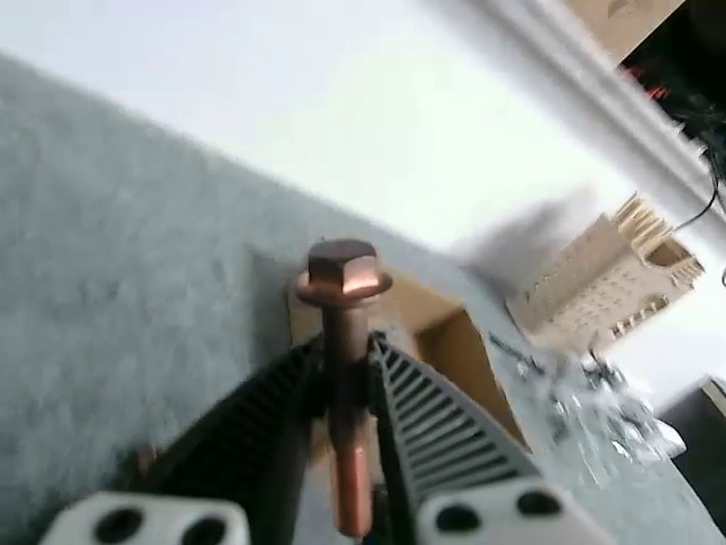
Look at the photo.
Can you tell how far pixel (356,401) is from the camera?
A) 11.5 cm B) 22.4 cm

A

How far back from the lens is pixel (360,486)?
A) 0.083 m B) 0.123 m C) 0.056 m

B

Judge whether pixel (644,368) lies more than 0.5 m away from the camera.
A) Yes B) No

A

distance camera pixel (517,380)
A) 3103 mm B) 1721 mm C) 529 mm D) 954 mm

C

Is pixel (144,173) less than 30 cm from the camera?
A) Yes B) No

B

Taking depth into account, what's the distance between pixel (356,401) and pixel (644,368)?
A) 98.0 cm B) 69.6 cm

A

